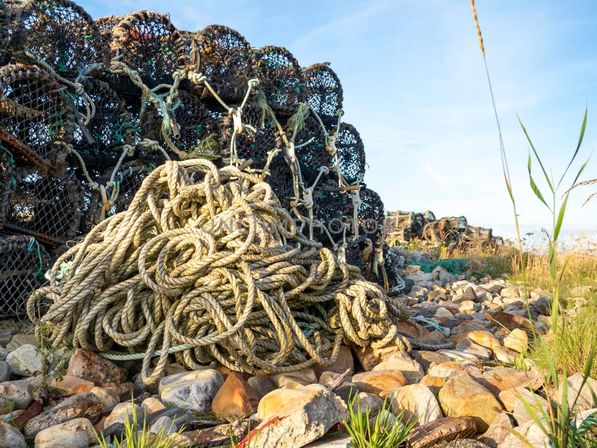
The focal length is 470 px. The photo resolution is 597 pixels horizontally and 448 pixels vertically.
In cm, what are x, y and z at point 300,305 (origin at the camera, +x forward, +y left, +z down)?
(260, -1, 45)

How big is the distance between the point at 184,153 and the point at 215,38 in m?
1.03

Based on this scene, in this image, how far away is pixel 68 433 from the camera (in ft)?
5.41

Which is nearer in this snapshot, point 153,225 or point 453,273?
point 153,225

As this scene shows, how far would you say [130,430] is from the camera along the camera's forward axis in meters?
1.46

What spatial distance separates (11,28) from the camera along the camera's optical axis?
291 centimetres

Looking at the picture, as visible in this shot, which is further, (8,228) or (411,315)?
(411,315)

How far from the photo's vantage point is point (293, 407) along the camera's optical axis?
1.58m

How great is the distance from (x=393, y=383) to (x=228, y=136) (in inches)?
98.8

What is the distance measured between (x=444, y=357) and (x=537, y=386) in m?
0.63

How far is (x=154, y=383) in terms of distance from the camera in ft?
7.26

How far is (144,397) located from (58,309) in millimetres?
693

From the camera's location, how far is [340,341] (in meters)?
2.51

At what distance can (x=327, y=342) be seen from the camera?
2.50 metres

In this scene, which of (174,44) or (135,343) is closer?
(135,343)

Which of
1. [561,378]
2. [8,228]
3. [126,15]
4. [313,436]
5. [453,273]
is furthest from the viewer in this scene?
[453,273]

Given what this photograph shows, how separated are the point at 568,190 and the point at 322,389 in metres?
1.04

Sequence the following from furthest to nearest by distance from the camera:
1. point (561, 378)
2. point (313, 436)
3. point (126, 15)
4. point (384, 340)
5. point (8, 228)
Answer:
point (126, 15)
point (8, 228)
point (384, 340)
point (561, 378)
point (313, 436)

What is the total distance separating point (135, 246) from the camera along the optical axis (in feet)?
8.70

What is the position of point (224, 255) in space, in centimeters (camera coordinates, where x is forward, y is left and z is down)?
(240, 37, 16)

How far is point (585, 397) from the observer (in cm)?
180

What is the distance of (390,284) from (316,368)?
3.13 metres

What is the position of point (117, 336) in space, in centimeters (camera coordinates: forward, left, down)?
(232, 89, 55)
